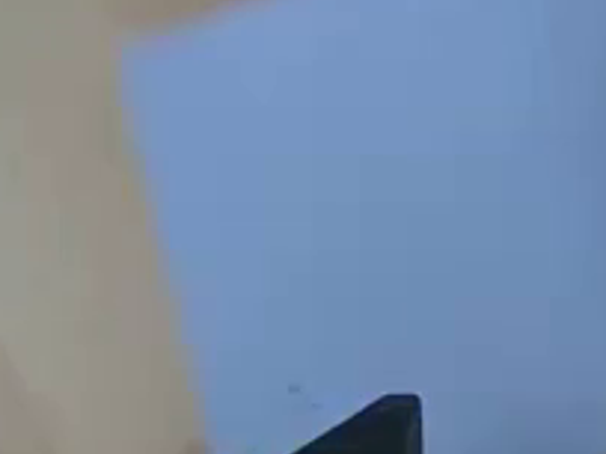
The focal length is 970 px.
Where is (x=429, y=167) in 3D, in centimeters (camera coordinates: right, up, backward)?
(1.8, 0.9, -14.0)

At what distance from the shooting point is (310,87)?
15.1 cm

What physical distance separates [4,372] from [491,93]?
9.7cm

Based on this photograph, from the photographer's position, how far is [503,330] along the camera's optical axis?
131 millimetres

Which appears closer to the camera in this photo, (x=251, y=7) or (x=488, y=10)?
(x=488, y=10)

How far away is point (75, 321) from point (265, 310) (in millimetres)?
37

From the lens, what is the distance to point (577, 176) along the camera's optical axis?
128 millimetres

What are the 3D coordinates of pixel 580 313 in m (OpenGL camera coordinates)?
(0.037, -0.012, -0.126)

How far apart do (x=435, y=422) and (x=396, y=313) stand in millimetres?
17

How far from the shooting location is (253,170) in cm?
15.5

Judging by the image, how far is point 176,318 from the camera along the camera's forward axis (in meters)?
0.161

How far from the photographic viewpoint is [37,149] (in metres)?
0.179

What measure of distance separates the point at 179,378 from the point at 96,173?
0.037 m

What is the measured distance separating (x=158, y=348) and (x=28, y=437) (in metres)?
0.030

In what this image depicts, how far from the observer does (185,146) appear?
0.162m

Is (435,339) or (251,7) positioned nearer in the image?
(435,339)

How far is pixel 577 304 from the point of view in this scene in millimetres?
126

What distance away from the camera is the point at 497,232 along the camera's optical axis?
0.437ft

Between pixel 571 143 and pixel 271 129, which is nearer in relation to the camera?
pixel 571 143

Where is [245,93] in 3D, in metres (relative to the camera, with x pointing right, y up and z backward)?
(-0.008, 0.021, -0.157)

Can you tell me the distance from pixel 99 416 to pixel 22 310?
0.078 feet
